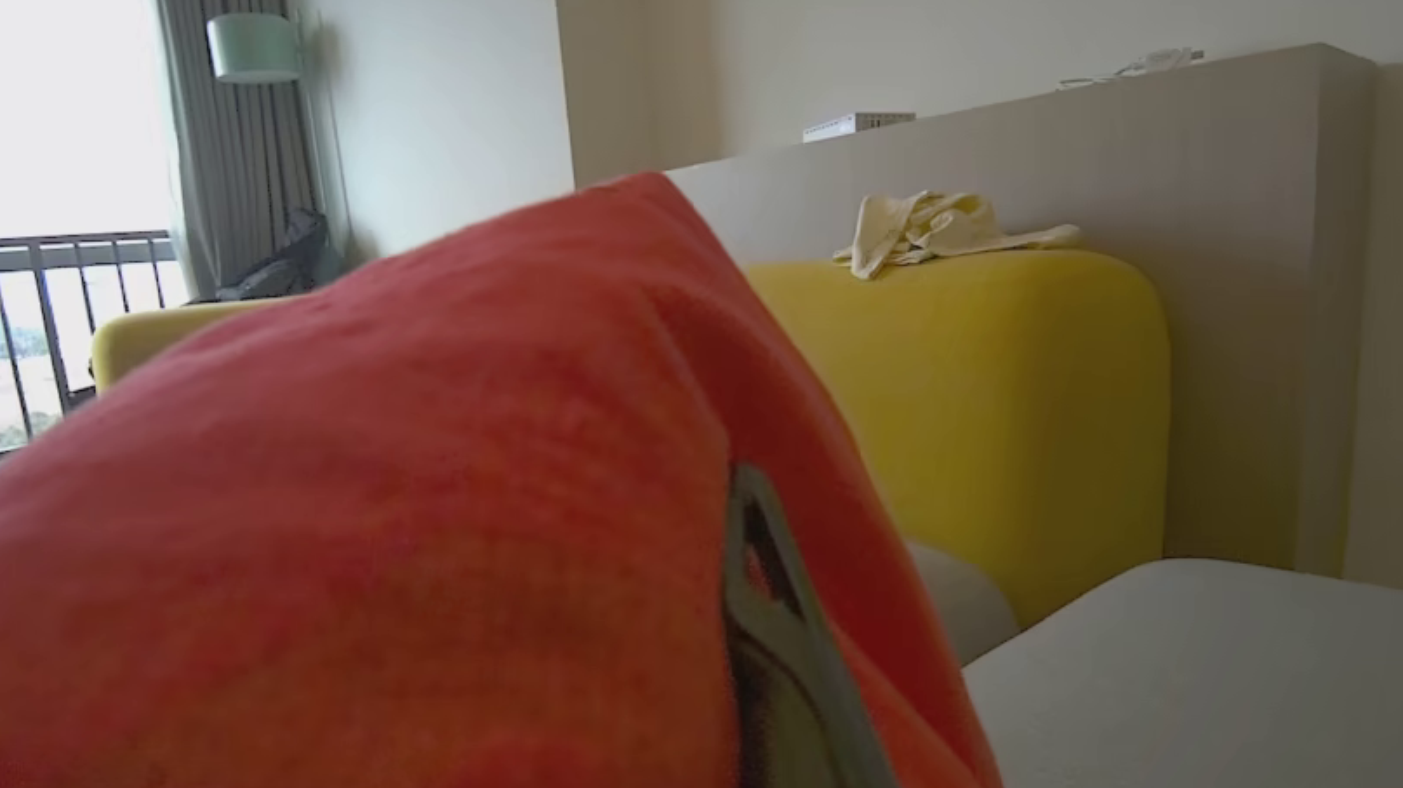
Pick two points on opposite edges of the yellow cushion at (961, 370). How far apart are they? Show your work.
True span ≈ 32.5 cm
Edges: (956, 260), (972, 562)
Span in the image = sqrt((972 - 956)^2 + (562 - 260)^2) = 302 px
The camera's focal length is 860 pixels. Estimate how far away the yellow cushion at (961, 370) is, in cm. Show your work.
Depth = focal length * true span / span in the image = 860 * 32.5 / 302 = 92.5 cm
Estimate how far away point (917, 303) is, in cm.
96.7
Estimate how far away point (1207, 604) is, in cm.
71.4
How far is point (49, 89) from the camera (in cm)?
285.2
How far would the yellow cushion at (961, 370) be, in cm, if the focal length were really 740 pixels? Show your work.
Depth = focal length * true span / span in the image = 740 * 32.5 / 302 = 79.6 cm
